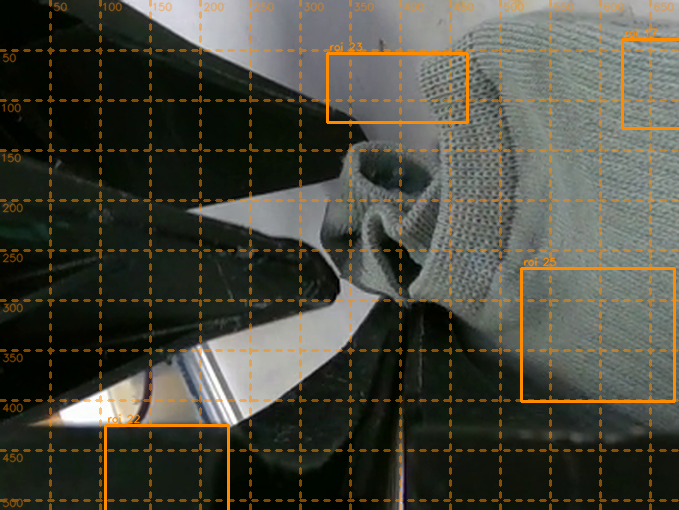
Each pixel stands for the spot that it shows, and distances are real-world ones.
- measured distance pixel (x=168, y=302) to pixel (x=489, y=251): 6.2 cm
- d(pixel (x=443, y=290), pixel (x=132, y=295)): 5.9 cm
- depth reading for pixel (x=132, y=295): 13.5 cm
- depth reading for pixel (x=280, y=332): 27.2 cm
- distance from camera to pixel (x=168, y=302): 13.6 cm
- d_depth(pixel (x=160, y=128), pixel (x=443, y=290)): 4.0 cm
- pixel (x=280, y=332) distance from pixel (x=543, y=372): 16.8 cm
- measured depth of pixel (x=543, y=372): 11.4 cm
